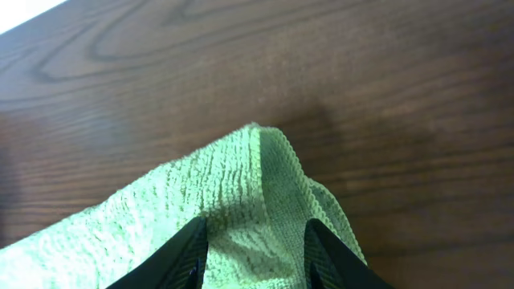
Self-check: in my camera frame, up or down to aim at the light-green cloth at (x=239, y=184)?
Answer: up
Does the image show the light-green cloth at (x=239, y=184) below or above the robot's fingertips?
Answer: above
